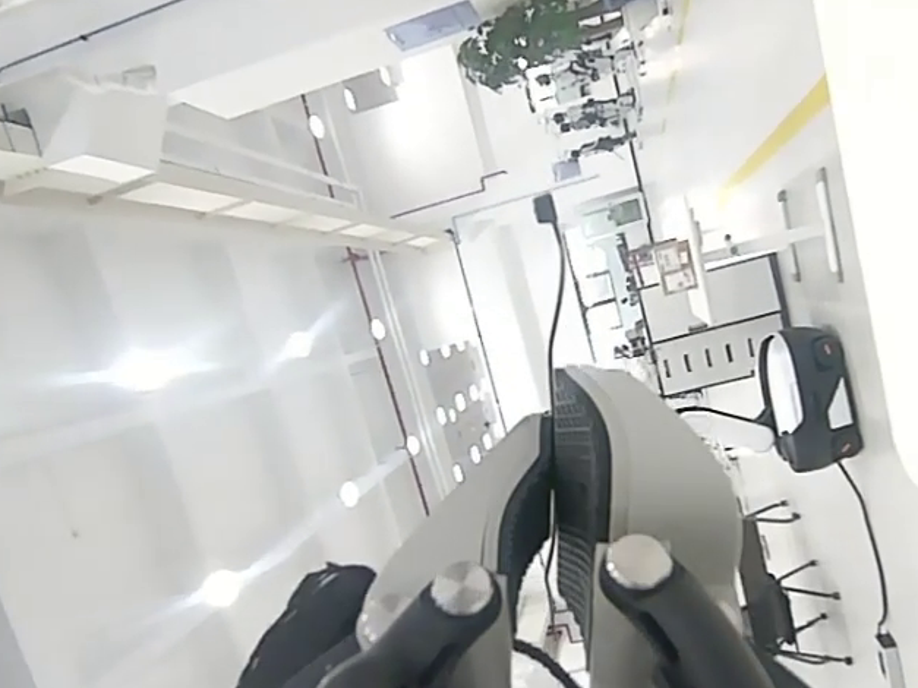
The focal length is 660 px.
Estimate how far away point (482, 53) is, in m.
5.472
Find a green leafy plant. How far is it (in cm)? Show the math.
Position in the image: (532, 32)
Endpoints: (464, 71), (576, 7)
Apparent size = √((576 - 464)² + (71 - 7)²) = 129 px
Actual size ≈ 108.0 cm
Distance = focal length × actual size / apparent size = 660 × 108.0 / 129 = 552.6 cm
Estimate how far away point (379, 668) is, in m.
0.077
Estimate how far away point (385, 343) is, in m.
7.952
